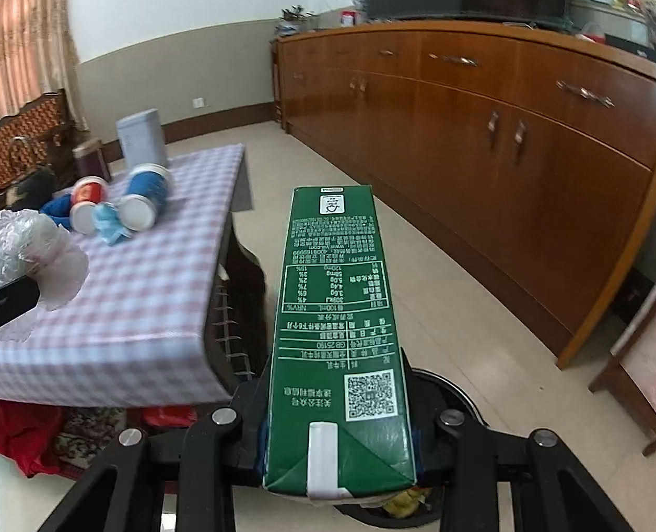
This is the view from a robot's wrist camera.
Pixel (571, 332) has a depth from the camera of 24.7 inches.
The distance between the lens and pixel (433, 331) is 31.8 inches.
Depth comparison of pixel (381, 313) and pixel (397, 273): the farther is pixel (397, 273).
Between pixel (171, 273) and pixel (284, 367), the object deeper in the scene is pixel (171, 273).
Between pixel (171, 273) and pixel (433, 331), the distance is 27.1 inches.
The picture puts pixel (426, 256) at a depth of 41.8 inches.
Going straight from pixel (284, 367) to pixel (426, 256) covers 40.9 inches.
